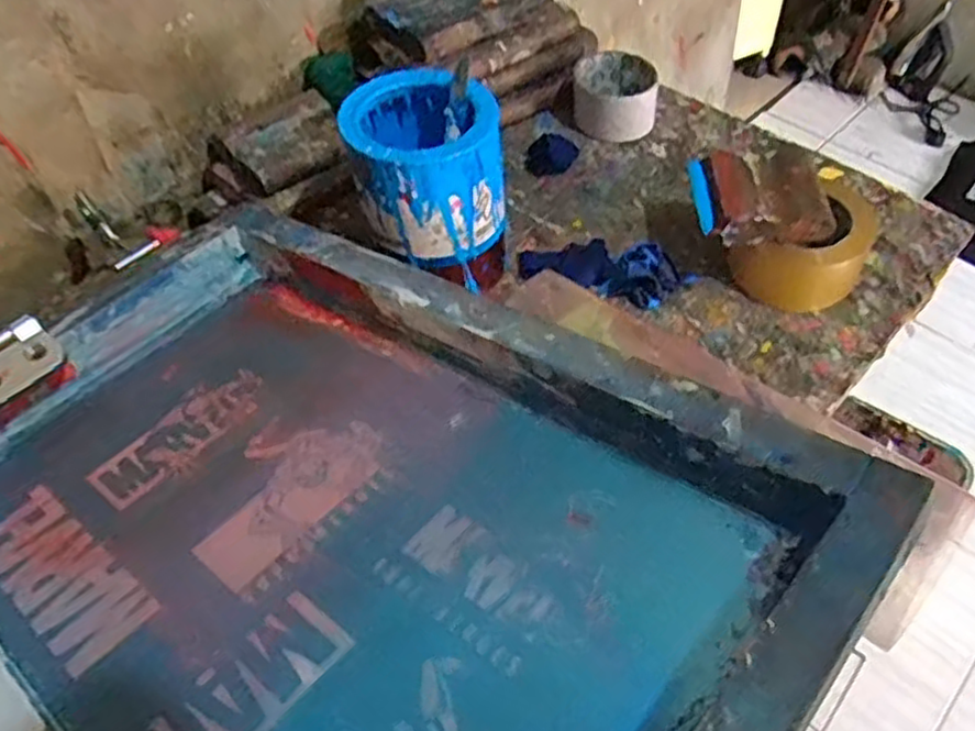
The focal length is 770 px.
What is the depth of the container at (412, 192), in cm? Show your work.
Opposite edges: (433, 67), (433, 274)
Physical size ≈ 16.0 cm
Apparent size = 274 - 67 = 207 px
Depth = focal length * physical size / apparent size = 770 * 16.0 / 207 = 59.5 cm
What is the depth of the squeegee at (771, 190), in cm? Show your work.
Opposite edges: (690, 196), (827, 196)
Physical size ≈ 10.8 cm
Apparent size = 827 - 690 = 137 px
Depth = focal length * physical size / apparent size = 770 * 10.8 / 137 = 60.7 cm
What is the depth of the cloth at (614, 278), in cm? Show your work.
Opposite edges: (526, 250), (679, 289)
Physical size ≈ 12.9 cm
Apparent size = sqrt((679 - 526)^2 + (289 - 250)^2) = 158 px
Depth = focal length * physical size / apparent size = 770 * 12.9 / 158 = 62.9 cm
